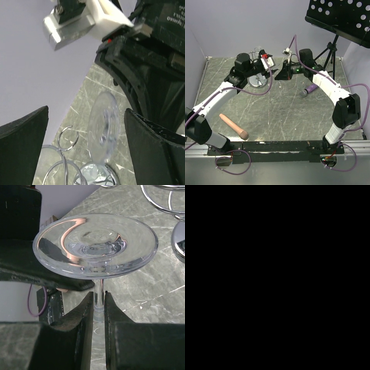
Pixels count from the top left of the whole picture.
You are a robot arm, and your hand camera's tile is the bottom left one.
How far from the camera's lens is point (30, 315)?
61.6 cm

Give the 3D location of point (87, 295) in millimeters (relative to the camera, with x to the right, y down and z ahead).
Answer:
(-4, 15, 135)

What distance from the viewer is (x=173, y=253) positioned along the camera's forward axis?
0.363 m

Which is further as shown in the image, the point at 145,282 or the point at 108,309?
the point at 145,282

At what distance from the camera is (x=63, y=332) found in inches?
1.75

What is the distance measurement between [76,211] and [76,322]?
654 millimetres

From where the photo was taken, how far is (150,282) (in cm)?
37.6

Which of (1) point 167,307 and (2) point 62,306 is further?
(2) point 62,306

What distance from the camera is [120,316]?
3.40 inches

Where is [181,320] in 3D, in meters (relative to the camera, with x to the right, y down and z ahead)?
(0.192, 0.092, 0.311)

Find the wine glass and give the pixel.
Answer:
(95,243)

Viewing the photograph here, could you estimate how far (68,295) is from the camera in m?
0.532

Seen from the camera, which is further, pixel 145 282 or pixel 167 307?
pixel 145 282

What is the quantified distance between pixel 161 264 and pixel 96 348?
28.2 centimetres

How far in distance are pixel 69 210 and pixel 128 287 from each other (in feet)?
1.686

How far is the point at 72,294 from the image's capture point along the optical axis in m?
0.522

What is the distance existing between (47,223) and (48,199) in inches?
4.55

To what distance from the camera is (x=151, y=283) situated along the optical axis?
0.373m
